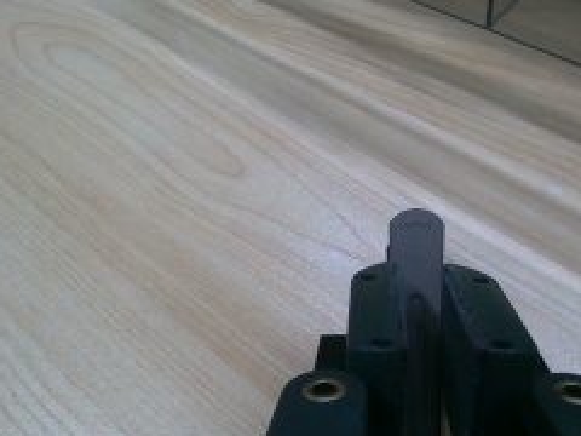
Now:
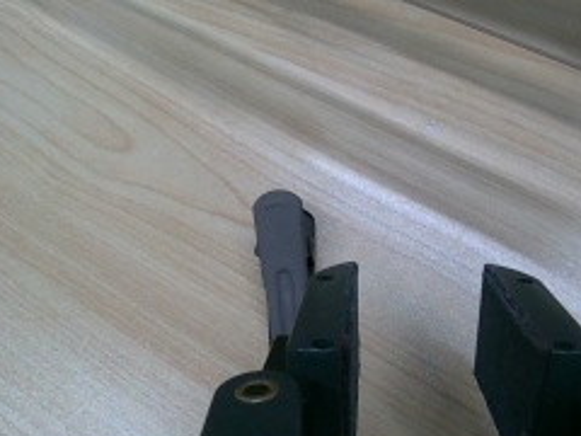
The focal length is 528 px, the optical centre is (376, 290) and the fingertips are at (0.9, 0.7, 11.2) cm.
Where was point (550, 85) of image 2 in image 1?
out of view
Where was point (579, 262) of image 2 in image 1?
out of view
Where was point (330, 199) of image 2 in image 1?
[450, 244]
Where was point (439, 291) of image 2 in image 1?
[563, 342]
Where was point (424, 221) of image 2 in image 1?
[551, 275]
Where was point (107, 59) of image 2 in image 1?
[229, 95]
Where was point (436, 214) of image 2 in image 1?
[563, 269]
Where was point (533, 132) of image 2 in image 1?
out of view
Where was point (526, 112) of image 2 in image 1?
out of view
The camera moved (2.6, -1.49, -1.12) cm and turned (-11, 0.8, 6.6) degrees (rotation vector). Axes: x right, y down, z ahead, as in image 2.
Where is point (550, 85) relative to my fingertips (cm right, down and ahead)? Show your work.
In image 1: out of view, so can't triangulate
Depth by eye ≈ 14.7 cm
Right of the camera = (x - centre x) × depth / focal length = (550 - 376) × 14.7 / 528 = 4.8 cm
Down from the camera = (y - centre y) × depth / focal length = (85 - 290) × 14.7 / 528 = -5.7 cm
From the fingertips = (right, down, depth) - fingertips = (4.8, -5.7, 14.7) - (0.9, 0.7, 11.2) = (3.9, -6.4, 3.5) cm
Between the fingers? no
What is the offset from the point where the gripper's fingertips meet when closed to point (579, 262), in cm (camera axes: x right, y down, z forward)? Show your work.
In image 1: out of view, so can't triangulate
Depth by eye ≈ 12.8 cm
Right of the camera = (x - centre x) × depth / focal length = (579 - 376) × 12.8 / 528 = 4.9 cm
Down from the camera = (y - centre y) × depth / focal length = (262 - 290) × 12.8 / 528 = -0.7 cm
From the fingertips = (right, down, depth) - fingertips = (4.9, -0.7, 12.8) - (0.9, 0.7, 11.2) = (4.0, -1.4, 1.6) cm
Between the fingers? no
